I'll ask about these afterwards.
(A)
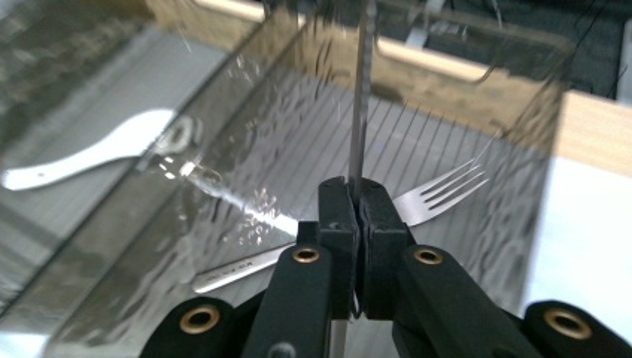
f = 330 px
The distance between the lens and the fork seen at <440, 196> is 219 millimeters.
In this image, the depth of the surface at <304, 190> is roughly 230 millimeters.
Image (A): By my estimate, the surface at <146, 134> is 242 millimeters from the camera.
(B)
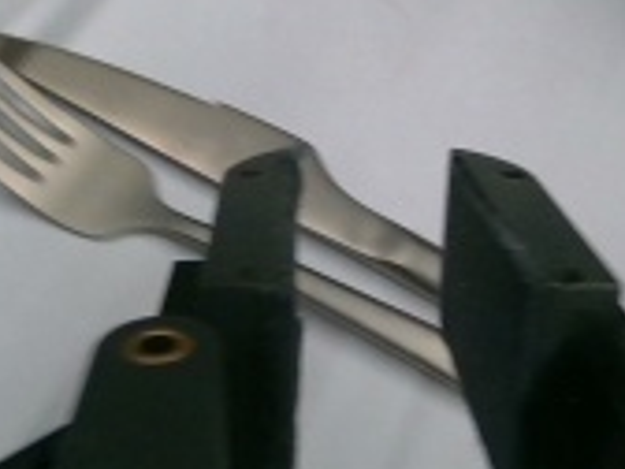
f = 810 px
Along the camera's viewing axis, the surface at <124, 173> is 187 millimeters out.
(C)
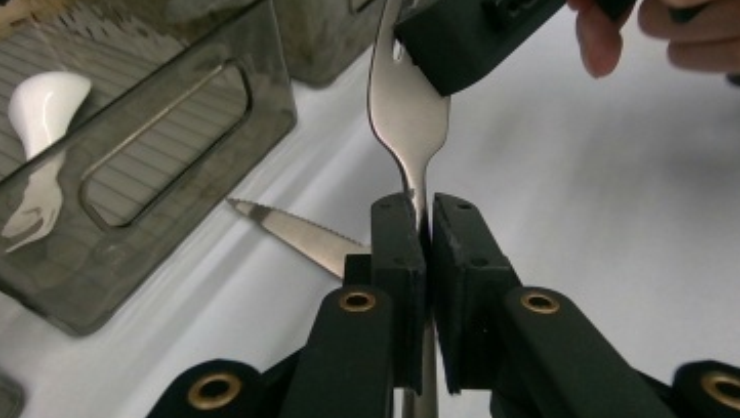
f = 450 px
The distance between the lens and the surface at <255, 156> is 227 millimeters.
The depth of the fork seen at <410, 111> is 98 millimeters.
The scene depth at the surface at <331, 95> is 271 millimeters.
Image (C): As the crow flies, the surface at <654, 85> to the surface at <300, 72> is 217 millimeters.
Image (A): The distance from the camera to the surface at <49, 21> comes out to 243 millimeters.
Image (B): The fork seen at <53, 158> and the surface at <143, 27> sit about 47 millimeters from each other.
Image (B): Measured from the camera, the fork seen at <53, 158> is 187 millimeters away.
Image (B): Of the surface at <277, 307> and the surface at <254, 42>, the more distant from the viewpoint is the surface at <254, 42>.
